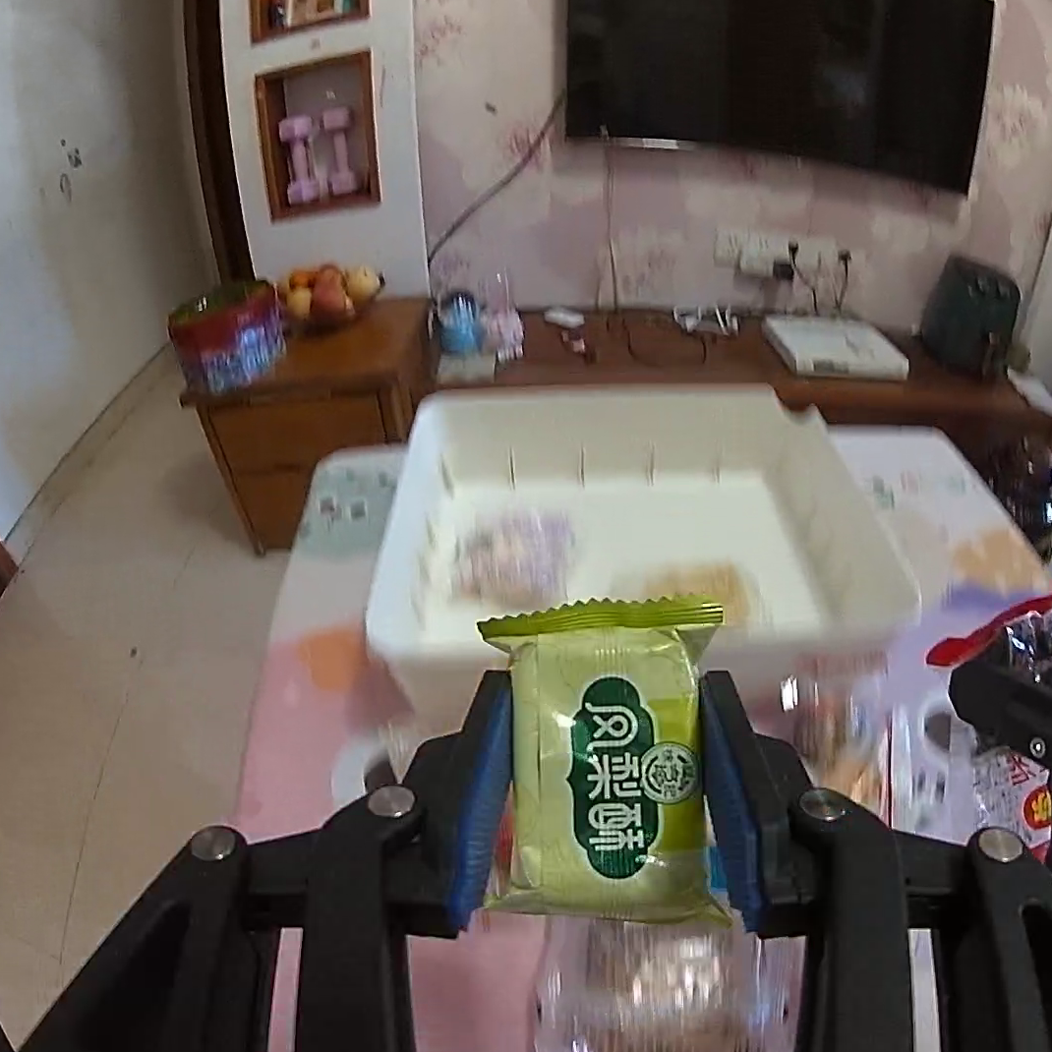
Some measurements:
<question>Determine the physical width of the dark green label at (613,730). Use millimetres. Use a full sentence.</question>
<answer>The breadth of the dark green label at (613,730) is about 13 millimetres.</answer>
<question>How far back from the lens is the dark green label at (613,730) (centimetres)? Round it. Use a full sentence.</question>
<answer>The dark green label at (613,730) appears at a camera distance of 11 centimetres.</answer>
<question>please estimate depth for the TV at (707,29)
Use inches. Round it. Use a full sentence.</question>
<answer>The range from the camera to the TV at (707,29) is 39 inches.</answer>
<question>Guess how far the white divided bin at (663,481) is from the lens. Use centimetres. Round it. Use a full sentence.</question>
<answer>Looking through the camera, the white divided bin at (663,481) is about 53 centimetres away.</answer>
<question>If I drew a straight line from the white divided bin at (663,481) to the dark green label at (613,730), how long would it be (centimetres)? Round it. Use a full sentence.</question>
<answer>A straight line from the white divided bin at (663,481) to the dark green label at (613,730) would be 43 centimetres long.</answer>
